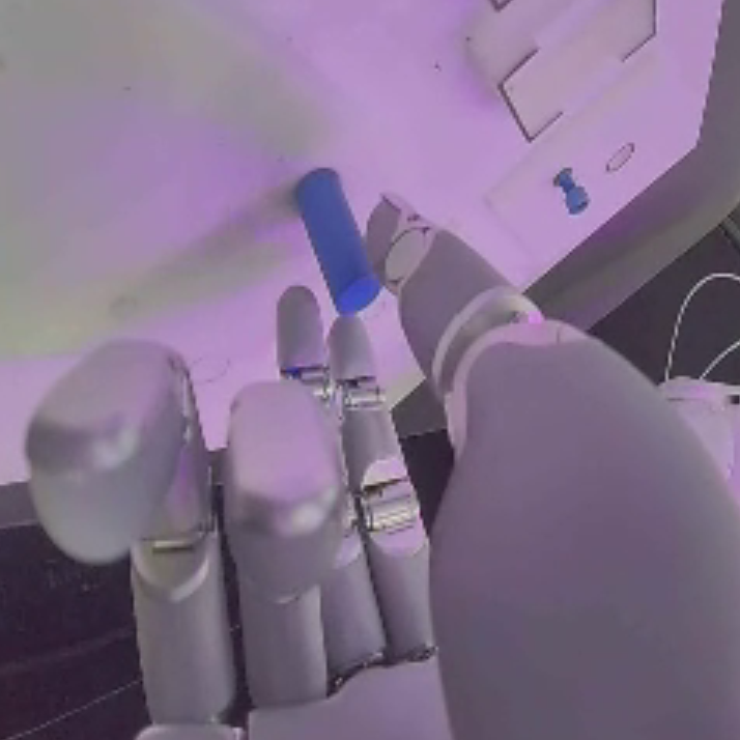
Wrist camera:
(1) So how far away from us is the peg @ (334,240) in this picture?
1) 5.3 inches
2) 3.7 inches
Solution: 1
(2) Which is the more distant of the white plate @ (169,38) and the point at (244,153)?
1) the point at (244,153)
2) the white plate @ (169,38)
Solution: 1
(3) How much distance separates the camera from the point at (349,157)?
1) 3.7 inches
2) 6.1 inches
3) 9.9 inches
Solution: 2
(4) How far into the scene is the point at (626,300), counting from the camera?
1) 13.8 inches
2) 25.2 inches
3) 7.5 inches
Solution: 2
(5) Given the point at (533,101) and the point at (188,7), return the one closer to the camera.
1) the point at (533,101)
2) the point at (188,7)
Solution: 2
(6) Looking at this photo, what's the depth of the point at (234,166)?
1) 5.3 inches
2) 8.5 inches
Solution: 1
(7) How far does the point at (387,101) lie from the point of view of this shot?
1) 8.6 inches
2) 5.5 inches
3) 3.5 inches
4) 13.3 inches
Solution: 2
